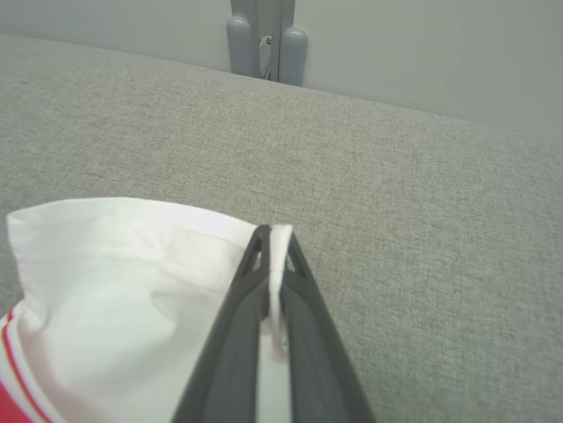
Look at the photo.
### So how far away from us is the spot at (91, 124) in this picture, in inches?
6.7in

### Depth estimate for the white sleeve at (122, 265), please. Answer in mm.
120mm

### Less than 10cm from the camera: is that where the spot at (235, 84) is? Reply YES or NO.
NO

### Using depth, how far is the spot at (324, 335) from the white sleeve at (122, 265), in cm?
9.5cm

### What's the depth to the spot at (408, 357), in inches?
5.0in

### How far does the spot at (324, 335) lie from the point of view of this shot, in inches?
2.5in

